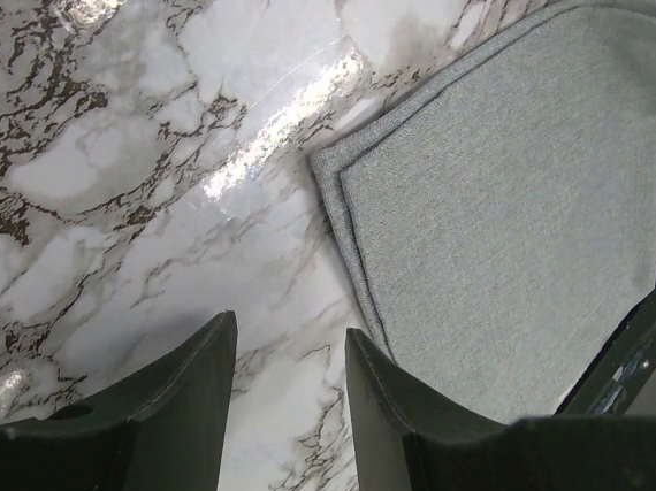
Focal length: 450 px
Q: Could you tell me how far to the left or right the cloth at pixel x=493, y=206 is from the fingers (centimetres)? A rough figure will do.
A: Right 10 centimeters.
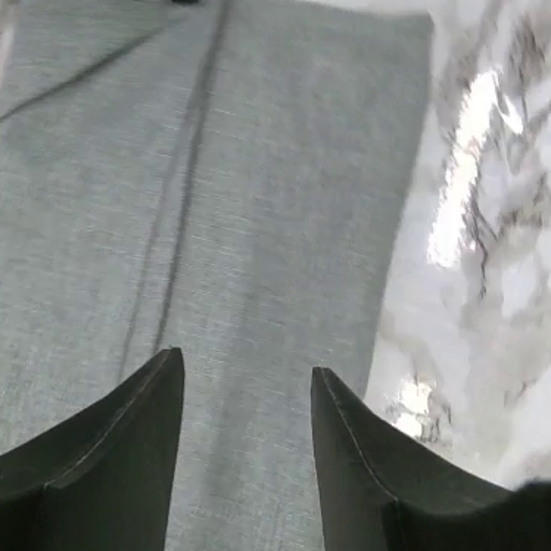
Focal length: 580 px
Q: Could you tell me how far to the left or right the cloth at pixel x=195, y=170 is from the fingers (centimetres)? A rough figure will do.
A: Left 2 centimeters.
